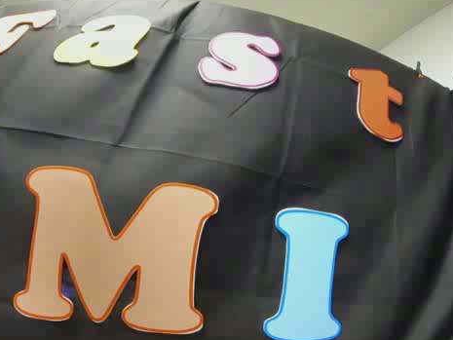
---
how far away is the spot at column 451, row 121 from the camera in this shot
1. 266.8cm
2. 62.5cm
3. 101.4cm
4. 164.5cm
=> 3
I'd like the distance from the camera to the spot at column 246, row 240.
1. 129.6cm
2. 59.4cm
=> 2
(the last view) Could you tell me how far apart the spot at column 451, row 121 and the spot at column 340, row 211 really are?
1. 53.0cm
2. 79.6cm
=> 2
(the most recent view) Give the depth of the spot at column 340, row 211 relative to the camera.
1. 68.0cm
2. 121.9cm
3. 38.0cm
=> 1
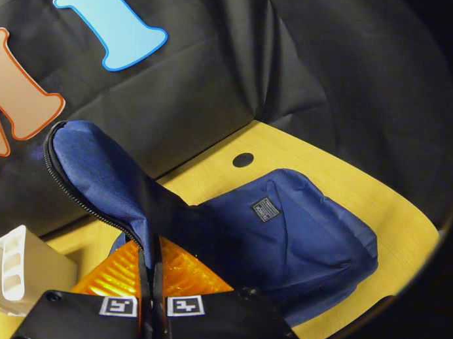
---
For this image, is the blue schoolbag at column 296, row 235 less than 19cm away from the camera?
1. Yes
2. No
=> 2
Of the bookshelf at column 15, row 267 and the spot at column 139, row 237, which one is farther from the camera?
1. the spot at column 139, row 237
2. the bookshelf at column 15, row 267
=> 2
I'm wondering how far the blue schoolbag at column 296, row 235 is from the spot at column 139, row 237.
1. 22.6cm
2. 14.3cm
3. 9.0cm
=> 1
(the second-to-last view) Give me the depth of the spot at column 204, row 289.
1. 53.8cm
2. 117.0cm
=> 1
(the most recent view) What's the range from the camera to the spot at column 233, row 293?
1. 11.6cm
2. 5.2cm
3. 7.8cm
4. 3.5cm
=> 3
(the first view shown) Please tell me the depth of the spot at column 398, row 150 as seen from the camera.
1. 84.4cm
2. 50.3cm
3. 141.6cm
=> 1
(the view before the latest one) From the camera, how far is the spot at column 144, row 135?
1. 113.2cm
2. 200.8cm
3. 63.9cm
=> 3
